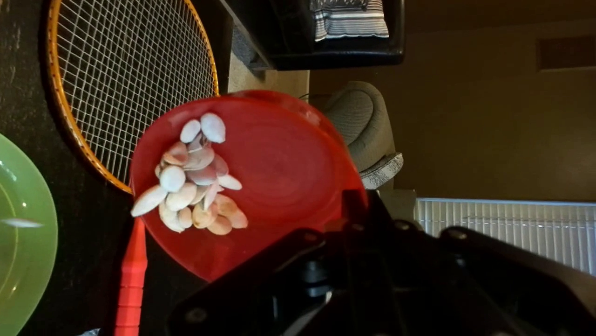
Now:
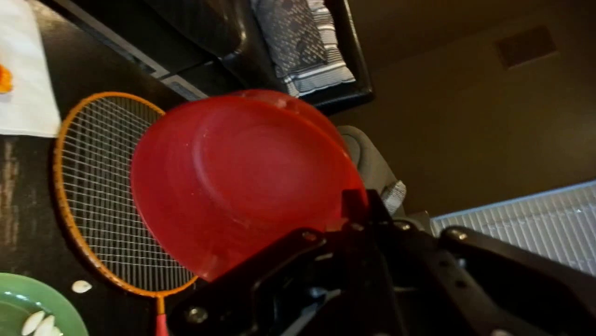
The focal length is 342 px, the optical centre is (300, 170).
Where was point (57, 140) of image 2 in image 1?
out of view
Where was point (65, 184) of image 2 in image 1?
[58, 38]
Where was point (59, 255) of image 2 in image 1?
[38, 119]
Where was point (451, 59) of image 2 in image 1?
[488, 44]
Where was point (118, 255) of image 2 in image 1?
[106, 140]
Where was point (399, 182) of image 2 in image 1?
[399, 154]
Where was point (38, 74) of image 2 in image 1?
out of view
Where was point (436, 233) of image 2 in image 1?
[416, 213]
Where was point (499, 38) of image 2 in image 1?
[544, 36]
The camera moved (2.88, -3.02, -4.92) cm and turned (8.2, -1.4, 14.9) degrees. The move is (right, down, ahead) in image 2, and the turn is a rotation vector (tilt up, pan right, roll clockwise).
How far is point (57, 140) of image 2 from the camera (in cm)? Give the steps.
Match in image 1: out of view, so can't triangulate
Depth by eye ≈ 38.2 cm
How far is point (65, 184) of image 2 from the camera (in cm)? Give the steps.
Match in image 1: (58, 38)
Lens distortion: small
Corrected for the turn = (58, 38) rotated by (-8.2, 1.4, -14.9) degrees = (59, 154)
Shift in y = 154 - 184 = -30 px
Pixels from centre = 154 - 170 = -16 px
Depth = (focal length × move down - pixels from centre × move ahead) / shift = (342 × (-3.02) - (-16) × (-4.92)) / (-30) = (-1032.84 - 78.72) / (-30) = -1111.56 / (-30) = 37.1 cm
